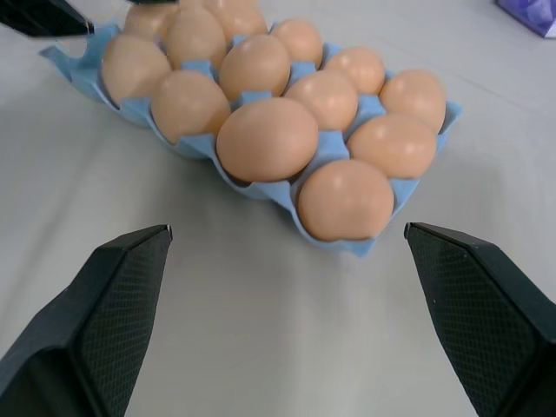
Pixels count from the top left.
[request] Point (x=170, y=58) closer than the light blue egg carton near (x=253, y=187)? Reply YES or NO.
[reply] NO
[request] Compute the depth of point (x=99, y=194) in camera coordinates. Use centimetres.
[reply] approximately 18.1 centimetres
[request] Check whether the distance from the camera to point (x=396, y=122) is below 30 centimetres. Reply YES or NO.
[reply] YES
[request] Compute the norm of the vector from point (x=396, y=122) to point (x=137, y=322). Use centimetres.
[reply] approximately 15.1 centimetres
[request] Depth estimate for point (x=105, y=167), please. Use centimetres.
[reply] approximately 19.3 centimetres
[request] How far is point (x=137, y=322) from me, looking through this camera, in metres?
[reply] approximately 0.076 metres
